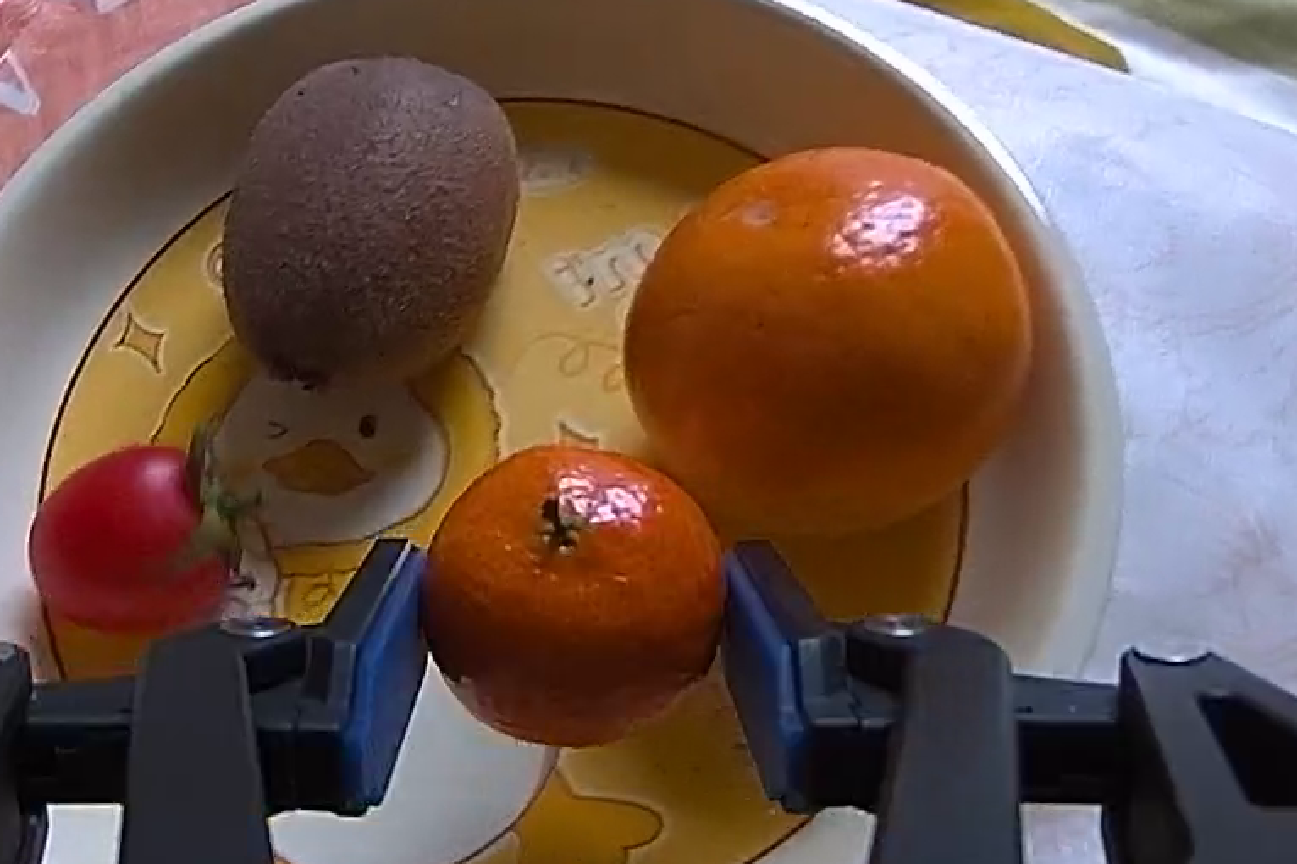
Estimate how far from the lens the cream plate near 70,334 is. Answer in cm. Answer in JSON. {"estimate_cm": 22.8}
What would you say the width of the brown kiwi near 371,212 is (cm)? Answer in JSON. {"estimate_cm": 4.7}
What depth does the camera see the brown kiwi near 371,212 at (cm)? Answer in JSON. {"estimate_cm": 20.4}
